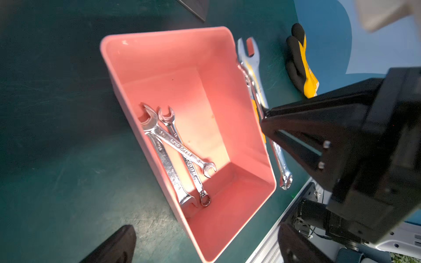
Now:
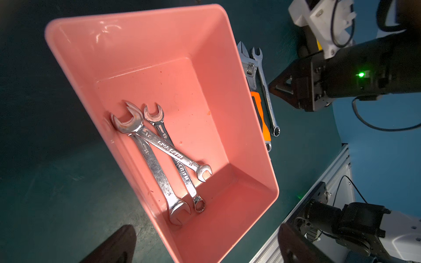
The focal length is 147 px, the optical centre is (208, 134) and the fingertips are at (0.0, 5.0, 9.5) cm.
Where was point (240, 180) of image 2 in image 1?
[241, 177]
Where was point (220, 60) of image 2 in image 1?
[225, 71]
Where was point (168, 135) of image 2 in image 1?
[178, 135]
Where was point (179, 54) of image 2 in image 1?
[188, 64]
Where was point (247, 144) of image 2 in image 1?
[246, 144]
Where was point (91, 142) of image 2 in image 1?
[112, 138]
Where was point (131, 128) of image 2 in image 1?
[149, 127]
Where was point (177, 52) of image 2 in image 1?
[186, 63]
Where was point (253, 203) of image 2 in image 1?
[253, 195]
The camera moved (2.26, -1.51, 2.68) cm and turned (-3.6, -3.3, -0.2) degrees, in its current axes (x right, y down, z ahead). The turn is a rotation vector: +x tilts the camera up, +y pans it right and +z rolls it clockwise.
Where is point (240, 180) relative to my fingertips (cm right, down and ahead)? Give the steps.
In image 1: (241, 177)
Lens distortion: small
Corrected for the turn = (241, 177) rotated by (3.6, 3.3, 0.2) degrees = (249, 168)
Disparity in y = 168 - 180 = -12 px
Pixels from centre = 168 - 134 = 34 px
Depth = (focal length × move down - pixels from centre × move ahead) / disparity = (147 × (-1.51) - 34 × 2.68) / (-12) = (-221.97 - 91.12) / (-12) = -313.09 / (-12) = 26.1 cm
Right of the camera ≈ 5.6 cm
Down from the camera ≈ 7.6 cm
Offset = (right, down, depth) - fingertips = (5.6, 7.6, 26.1) - (0.0, 5.0, 9.5) = (5.6, 2.6, 16.6) cm
Would the fingertips close on that exact spot? no
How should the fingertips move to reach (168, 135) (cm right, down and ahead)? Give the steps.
In image 1: (178, 135)
Lens distortion: small
Corrected for the turn = (178, 135) rotated by (3.6, 3.3, 0.2) degrees = (187, 126)
Disparity in x = 187 - 168 = 19 px
Pixels from centre = 187 - 208 = -21 px
Depth = (focal length × move right - pixels from centre × move ahead) / disparity = (147 × 2.26 - (-21) × 2.68) / 19 = (332.22 - (-56.28)) / 19 = 388.5 / 19 = 20.4 cm
Right of the camera = (x - centre x) × depth / focal length = (168 - 208) × 20.4 / 147 = -5.6 cm
Down from the camera = (y - centre y) × depth / focal length = (135 - 134) × 20.4 / 147 = 0.1 cm
Offset = (right, down, depth) - fingertips = (-5.6, 0.1, 20.4) - (0.0, 5.0, 9.5) = (-5.6, -4.9, 10.9) cm
Would the fingertips close on that exact spot? no
